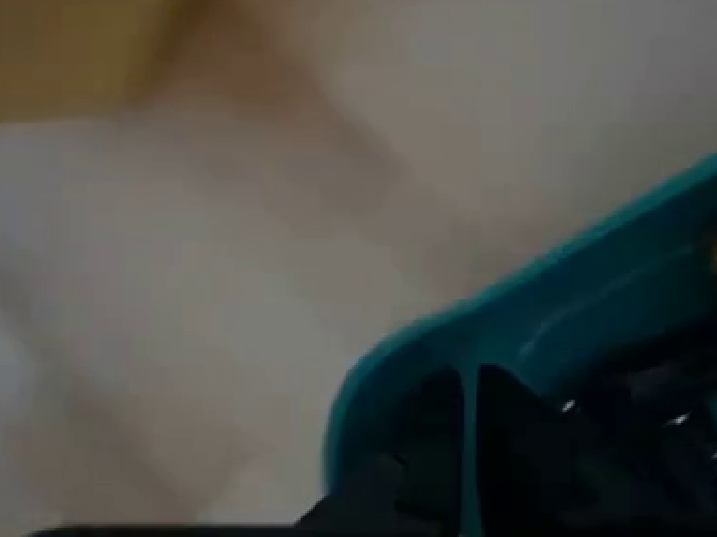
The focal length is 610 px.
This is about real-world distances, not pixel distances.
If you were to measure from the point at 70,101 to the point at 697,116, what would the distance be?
14.7cm

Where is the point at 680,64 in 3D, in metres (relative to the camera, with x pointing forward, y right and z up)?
(0.111, 0.060, 0.038)

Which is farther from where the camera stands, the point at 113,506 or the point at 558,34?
the point at 113,506

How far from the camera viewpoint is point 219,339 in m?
0.175

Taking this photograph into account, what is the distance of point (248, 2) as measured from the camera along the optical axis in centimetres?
15.2

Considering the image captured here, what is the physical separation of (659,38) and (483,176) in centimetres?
4.3

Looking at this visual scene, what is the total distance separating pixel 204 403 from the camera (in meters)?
0.182

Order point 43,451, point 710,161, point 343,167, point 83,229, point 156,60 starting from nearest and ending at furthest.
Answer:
1. point 710,161
2. point 343,167
3. point 156,60
4. point 83,229
5. point 43,451

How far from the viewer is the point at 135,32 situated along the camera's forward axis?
159 mm

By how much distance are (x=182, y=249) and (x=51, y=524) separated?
0.130 m

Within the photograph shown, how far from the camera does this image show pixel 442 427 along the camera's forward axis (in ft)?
0.255

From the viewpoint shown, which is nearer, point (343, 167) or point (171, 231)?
point (343, 167)

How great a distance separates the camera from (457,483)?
0.213ft

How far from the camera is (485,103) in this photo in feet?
0.424

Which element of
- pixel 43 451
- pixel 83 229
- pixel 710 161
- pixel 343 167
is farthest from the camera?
pixel 43 451

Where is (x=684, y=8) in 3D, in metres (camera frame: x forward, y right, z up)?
(0.109, 0.060, 0.048)

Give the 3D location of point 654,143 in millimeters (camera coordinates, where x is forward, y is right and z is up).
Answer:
(115, 57, 24)

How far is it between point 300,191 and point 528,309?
0.064m

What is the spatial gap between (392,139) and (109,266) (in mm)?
101

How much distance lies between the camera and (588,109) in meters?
0.120

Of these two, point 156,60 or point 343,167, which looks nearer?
point 343,167

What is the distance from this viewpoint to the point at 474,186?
0.438 ft

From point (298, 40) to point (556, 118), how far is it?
65 mm
